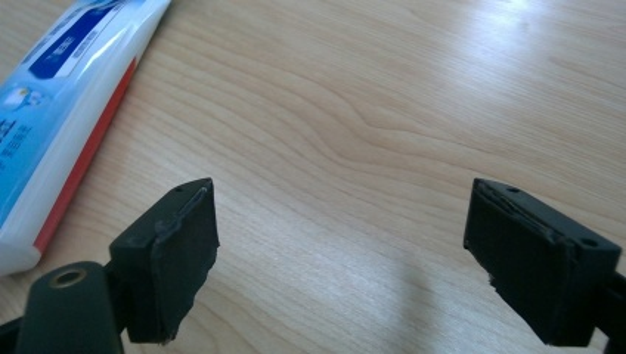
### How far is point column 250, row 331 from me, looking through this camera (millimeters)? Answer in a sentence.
Its depth is about 113 millimeters.

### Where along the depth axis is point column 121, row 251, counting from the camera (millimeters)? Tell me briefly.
Looks like 61 millimeters.

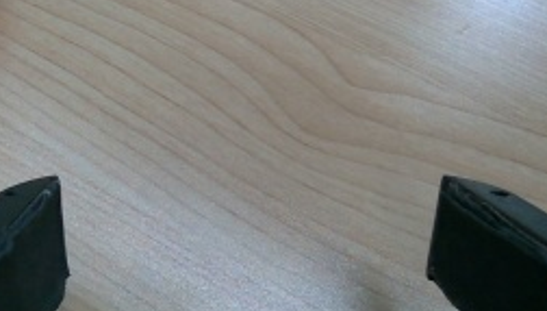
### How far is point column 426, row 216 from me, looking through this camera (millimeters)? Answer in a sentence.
Its depth is about 135 millimeters.

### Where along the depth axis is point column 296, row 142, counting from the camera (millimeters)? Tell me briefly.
Looks like 143 millimeters.

